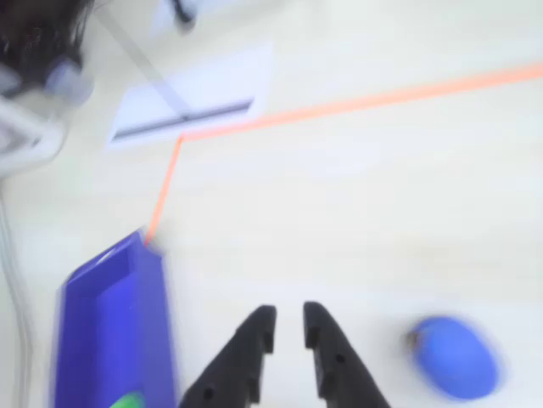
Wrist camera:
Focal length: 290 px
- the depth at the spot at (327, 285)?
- It's about 27.9 cm away.
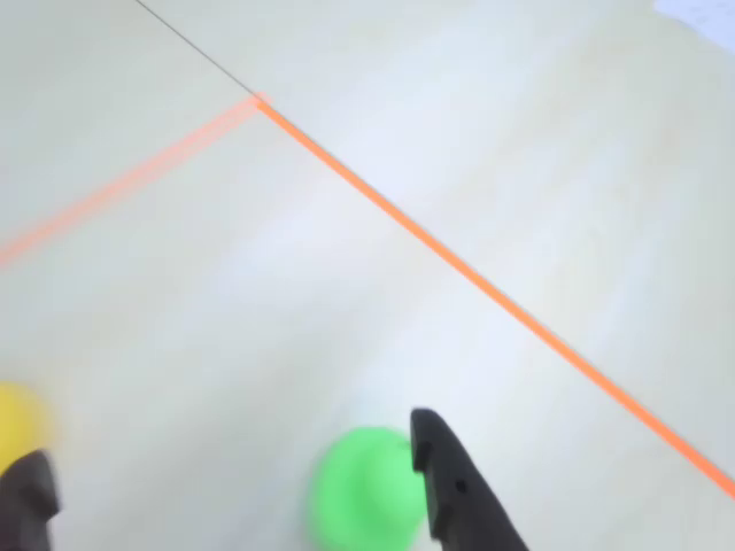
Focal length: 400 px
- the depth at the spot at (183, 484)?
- It's about 20.7 cm away.
